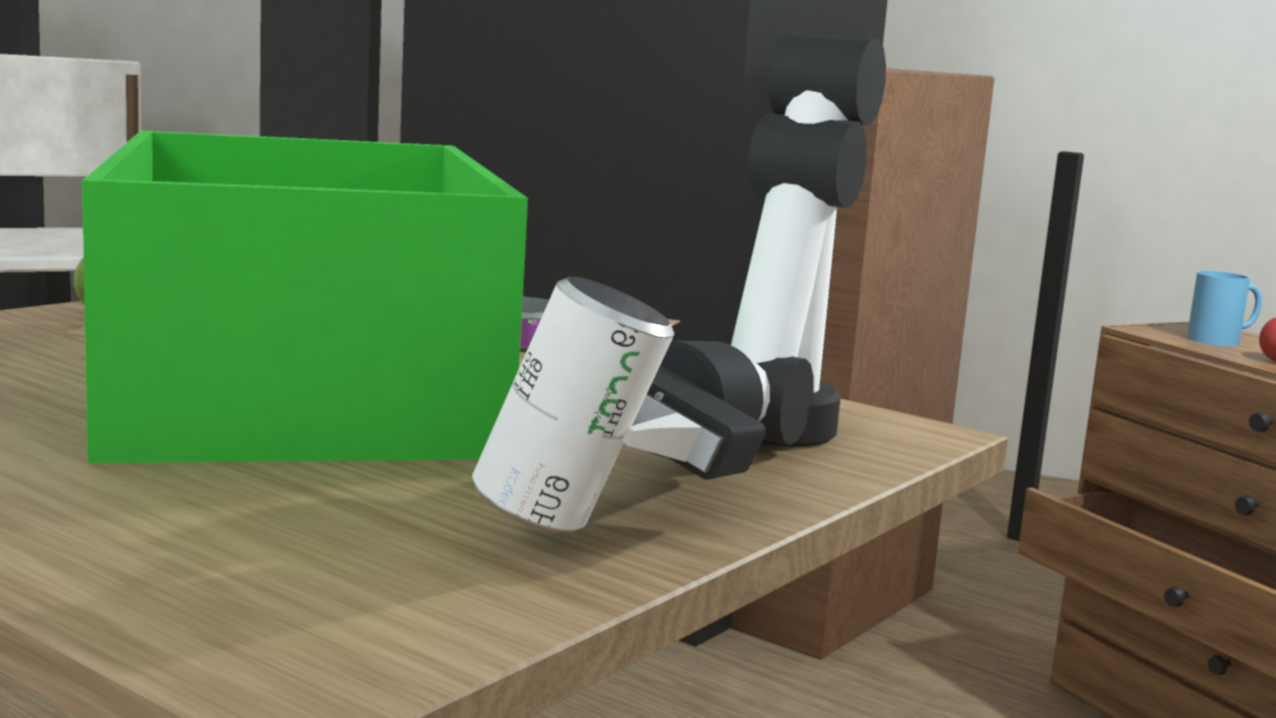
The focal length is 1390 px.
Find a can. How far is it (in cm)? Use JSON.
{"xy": [571, 406], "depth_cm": 69.9}
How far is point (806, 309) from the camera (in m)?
0.965
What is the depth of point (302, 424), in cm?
86.6
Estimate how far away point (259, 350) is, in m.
0.849
